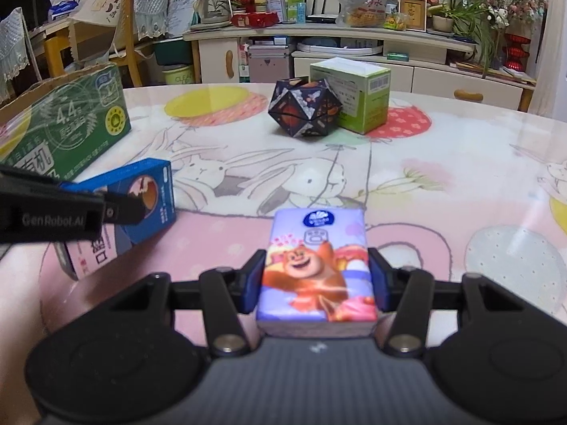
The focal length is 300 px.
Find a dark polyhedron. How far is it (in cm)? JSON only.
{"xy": [305, 106], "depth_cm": 28.3}
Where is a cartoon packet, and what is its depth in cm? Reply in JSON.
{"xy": [316, 292], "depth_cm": 10.1}
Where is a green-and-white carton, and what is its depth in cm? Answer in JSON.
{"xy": [360, 85], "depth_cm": 28.8}
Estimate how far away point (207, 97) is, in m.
0.426
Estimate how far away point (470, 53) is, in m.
1.063
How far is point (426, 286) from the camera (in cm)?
8.0
